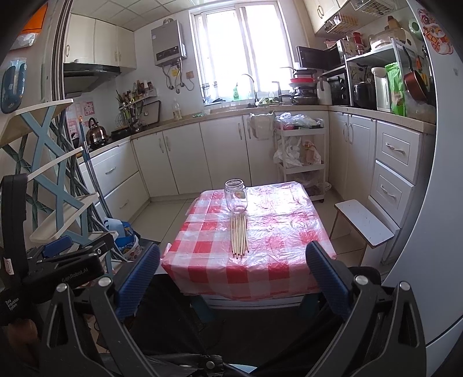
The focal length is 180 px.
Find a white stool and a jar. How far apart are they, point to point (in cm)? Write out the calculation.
White stool: pixel (375, 233), depth ≈ 63.0 cm
Jar: pixel (235, 189), depth ≈ 65.3 cm
Offset across the image ≈ 69.5 cm
Depth offset = 65.3 − 63.0 = 2.3 cm
Straight-line distance = √(offset across the image² + depth offset²) = √(69.5² + 2.3²) = 69.5 cm
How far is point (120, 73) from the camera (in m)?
1.369
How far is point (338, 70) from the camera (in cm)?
105.2
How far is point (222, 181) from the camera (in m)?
1.677
